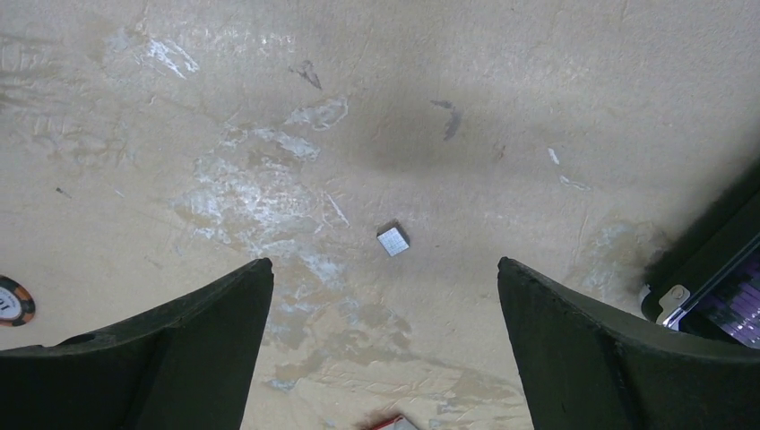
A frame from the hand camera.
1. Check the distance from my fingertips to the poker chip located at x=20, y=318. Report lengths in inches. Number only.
10.4
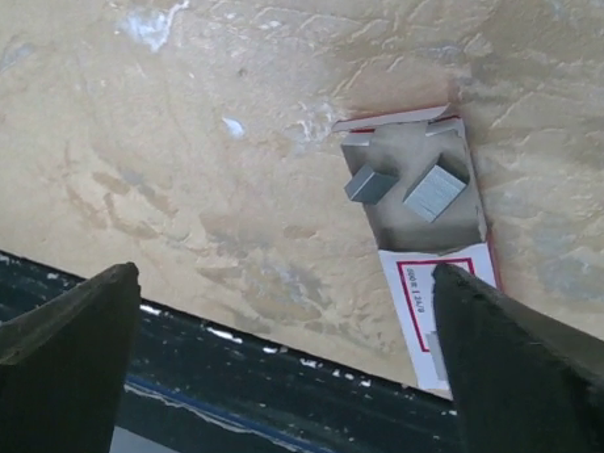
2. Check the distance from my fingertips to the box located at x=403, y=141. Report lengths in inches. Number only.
3.0
